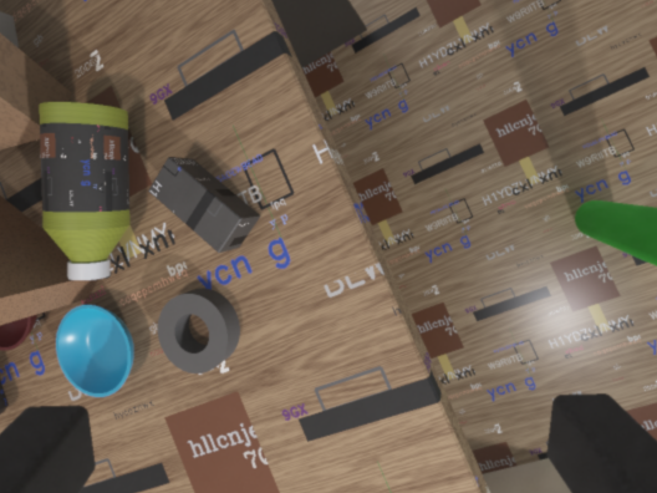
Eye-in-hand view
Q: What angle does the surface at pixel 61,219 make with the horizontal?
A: 11 deg
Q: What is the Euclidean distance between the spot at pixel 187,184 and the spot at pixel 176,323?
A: 11.4 centimetres
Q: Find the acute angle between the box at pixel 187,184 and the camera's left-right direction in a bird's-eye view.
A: 37 deg
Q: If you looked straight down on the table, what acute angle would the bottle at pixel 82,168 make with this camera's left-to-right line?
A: 89 deg
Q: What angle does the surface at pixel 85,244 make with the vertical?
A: 40 deg
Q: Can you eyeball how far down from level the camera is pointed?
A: 70 deg
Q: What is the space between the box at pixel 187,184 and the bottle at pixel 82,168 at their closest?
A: 2.9 centimetres
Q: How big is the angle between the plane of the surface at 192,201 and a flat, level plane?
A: 0 deg
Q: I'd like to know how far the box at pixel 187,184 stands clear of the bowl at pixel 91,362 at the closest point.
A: 11.1 centimetres
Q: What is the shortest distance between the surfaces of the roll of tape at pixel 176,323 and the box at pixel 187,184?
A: 4.3 centimetres
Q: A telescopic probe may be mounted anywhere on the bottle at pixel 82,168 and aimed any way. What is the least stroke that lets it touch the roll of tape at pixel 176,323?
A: 5.3 centimetres
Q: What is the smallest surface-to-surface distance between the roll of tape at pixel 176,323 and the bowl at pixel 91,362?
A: 2.7 centimetres
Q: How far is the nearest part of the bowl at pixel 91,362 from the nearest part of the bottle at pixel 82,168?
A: 2.7 centimetres
